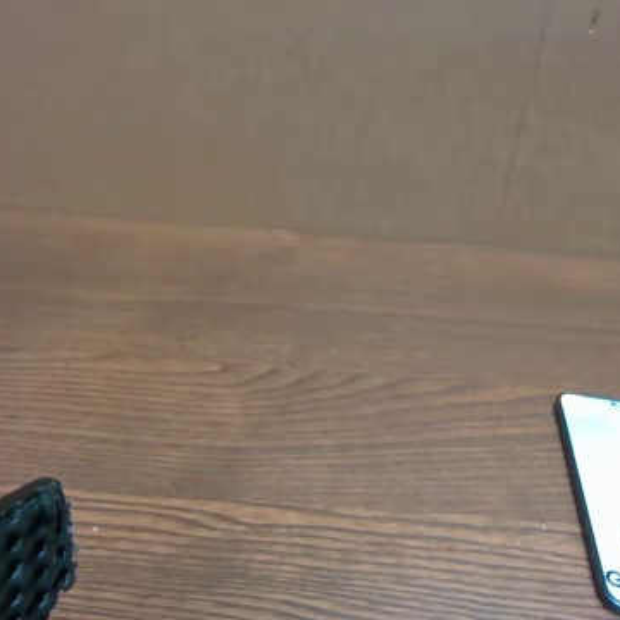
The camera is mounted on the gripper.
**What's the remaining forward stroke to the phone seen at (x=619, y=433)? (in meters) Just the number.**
0.216

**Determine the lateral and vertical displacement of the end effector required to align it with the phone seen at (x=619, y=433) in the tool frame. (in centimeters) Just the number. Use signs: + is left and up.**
-17.7, -15.5

